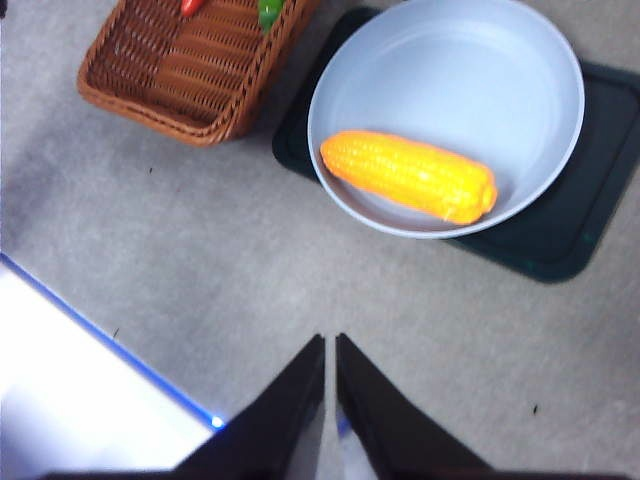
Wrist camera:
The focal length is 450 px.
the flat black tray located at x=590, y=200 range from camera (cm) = 31
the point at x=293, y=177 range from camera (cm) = 40
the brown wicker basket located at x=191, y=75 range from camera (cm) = 45
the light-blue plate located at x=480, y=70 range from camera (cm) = 36
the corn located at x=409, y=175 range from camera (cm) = 31
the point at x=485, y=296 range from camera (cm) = 32
